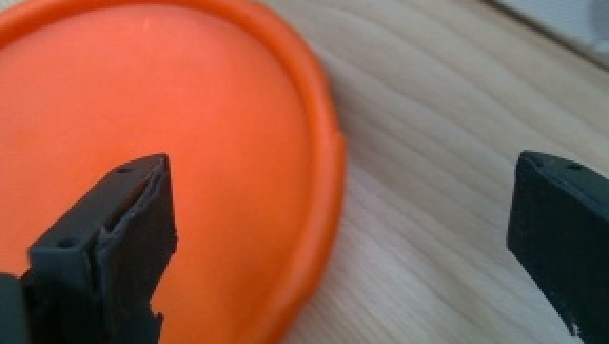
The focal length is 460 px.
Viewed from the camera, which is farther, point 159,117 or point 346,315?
point 159,117

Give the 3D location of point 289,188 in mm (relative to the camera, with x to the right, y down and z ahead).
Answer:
(-4, 5, 135)

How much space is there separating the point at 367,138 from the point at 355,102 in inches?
0.55

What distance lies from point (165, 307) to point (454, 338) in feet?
0.254

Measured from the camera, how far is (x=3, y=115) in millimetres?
163

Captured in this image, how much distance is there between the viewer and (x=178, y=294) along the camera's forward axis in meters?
0.130

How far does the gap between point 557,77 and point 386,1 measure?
0.208ft

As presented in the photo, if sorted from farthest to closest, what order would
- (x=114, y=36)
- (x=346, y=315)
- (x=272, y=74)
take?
(x=114, y=36)
(x=272, y=74)
(x=346, y=315)

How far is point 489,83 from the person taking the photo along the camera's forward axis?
5.72 inches

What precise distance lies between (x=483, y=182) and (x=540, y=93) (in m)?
0.036

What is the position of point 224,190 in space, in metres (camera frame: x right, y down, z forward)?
(-0.024, 0.006, 0.140)

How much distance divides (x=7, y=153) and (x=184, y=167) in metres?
0.065

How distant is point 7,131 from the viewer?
0.160 m

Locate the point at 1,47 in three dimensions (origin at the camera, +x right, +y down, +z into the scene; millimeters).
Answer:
(-118, -48, 174)

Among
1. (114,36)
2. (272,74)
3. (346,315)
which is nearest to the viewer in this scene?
(346,315)

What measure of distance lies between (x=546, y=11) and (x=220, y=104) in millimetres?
108

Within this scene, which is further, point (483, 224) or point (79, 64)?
point (79, 64)

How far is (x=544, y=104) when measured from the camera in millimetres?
140

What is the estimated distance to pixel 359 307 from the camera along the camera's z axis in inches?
4.90

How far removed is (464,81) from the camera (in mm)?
147

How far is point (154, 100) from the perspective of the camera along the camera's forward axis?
15.7cm

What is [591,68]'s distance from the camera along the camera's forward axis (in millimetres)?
143

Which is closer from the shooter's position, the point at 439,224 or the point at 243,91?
the point at 439,224
